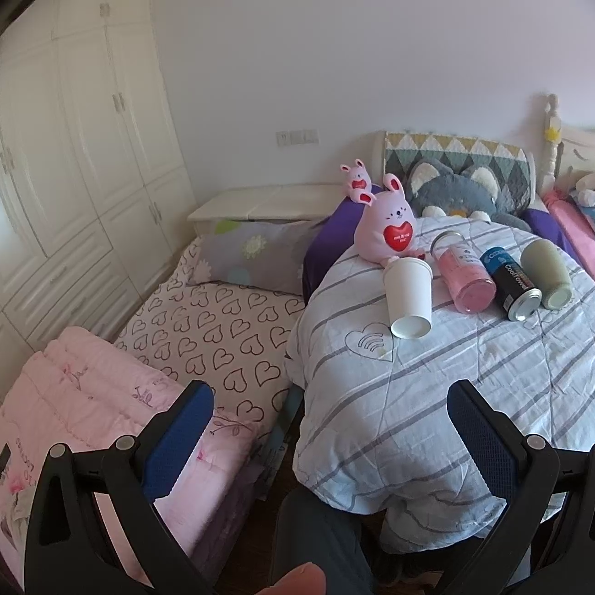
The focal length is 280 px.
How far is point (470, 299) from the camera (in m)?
0.358
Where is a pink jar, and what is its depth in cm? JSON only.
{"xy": [470, 286], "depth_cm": 34.2}
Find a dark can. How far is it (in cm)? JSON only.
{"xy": [518, 296], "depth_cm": 32.1}
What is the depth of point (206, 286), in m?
1.230
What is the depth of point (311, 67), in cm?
103.9
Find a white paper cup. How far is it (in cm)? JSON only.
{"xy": [407, 278], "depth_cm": 35.5}
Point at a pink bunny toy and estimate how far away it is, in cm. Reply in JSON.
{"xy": [384, 234], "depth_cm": 44.4}
